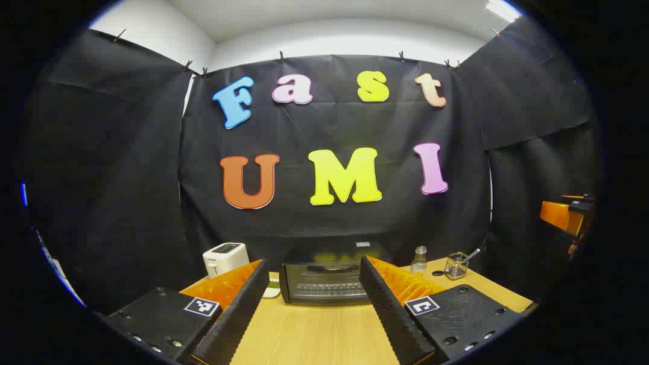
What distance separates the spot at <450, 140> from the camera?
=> 83.1 cm.
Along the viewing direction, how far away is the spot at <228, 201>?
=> 85.1 cm.
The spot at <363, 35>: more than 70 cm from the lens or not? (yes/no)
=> Yes.
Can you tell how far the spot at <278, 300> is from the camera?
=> 53.2 cm.
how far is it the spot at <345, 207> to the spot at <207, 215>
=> 68.6 cm.
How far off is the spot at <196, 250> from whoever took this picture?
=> 80.6 cm.
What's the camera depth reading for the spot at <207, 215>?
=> 82.7 cm.
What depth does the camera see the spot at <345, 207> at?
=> 87.4 cm.
